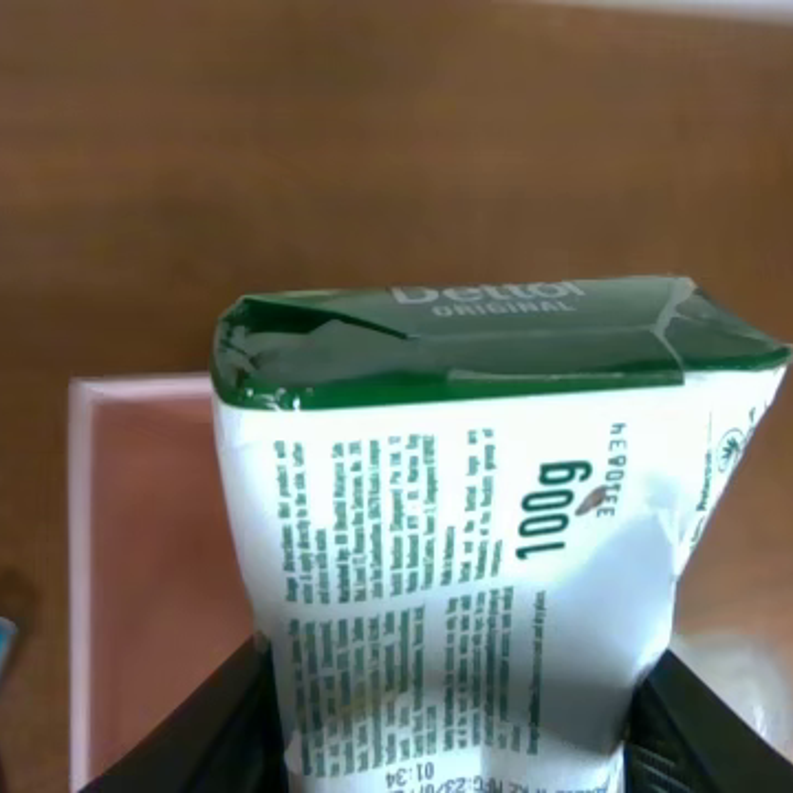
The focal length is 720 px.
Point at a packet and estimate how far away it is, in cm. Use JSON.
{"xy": [483, 437], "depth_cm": 6.3}
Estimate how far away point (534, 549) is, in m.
0.069
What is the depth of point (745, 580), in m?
0.381
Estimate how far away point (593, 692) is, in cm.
7.7
